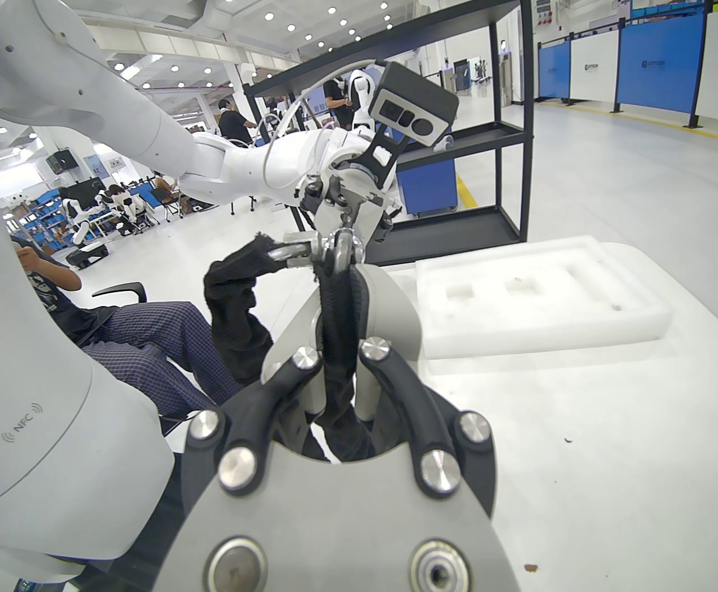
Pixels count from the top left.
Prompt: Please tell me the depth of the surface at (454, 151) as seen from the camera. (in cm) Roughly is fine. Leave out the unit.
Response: 77

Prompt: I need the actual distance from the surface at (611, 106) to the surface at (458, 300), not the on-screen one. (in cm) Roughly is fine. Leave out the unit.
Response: 380

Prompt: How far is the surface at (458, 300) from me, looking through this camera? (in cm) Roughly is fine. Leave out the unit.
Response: 41

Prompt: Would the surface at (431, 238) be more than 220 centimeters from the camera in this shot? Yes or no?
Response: no

